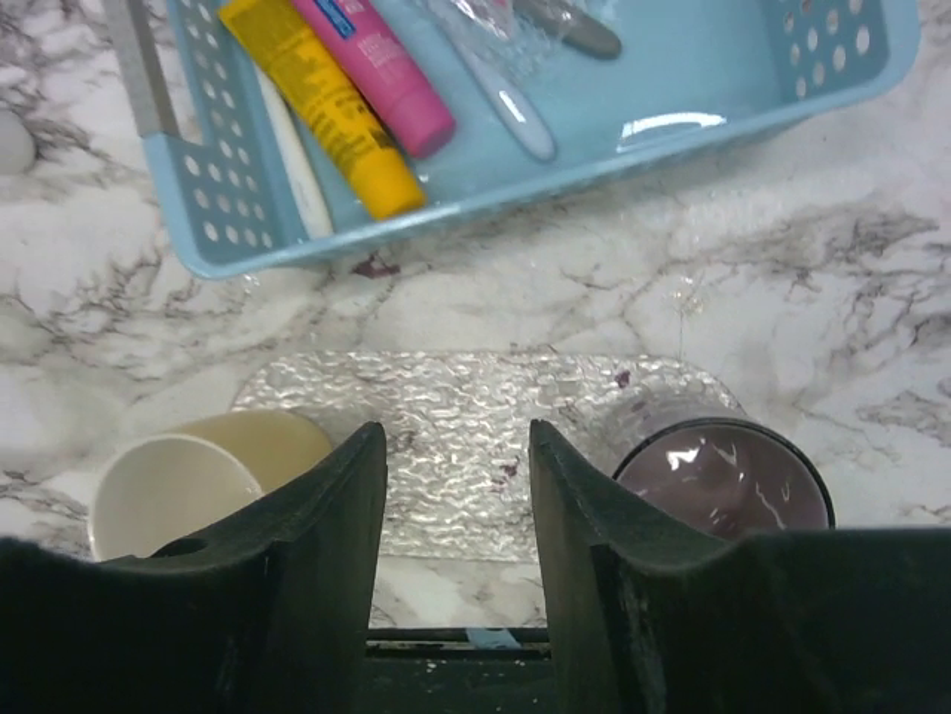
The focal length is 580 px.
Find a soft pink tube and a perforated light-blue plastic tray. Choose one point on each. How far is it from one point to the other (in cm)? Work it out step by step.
Soft pink tube: at (351, 29), depth: about 27.6 cm
Perforated light-blue plastic tray: at (708, 73), depth: about 28.6 cm
Offset in the image plane: about 17.5 cm
Depth offset = 28.6 - 27.6 = 1.0 cm
Distance = sqrt(offset in the image plane^2 + depth offset^2) = sqrt(17.5^2 + 1.0^2) = 17.5 cm
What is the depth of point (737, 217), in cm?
29.6
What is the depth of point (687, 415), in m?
0.233
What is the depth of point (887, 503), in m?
0.302
